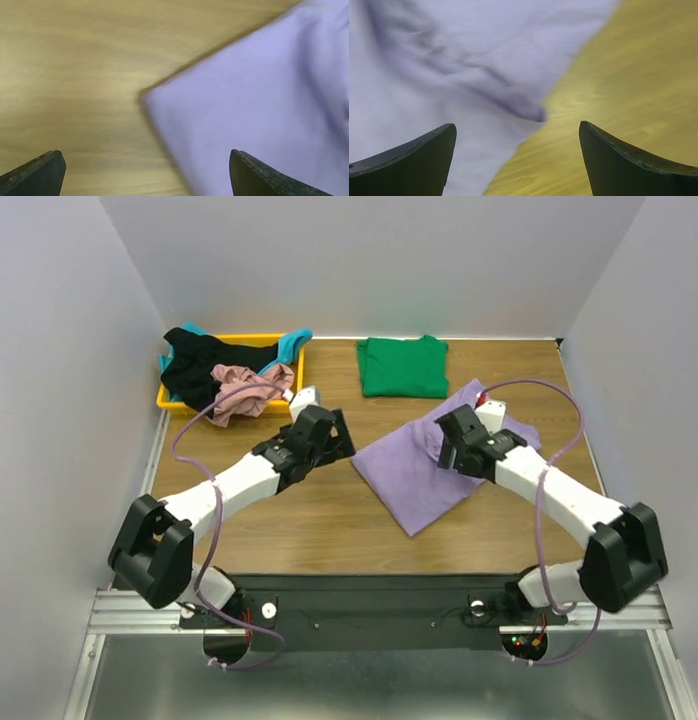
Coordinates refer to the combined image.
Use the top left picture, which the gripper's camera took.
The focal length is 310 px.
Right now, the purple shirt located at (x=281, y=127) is 22 centimeters from the gripper tips.
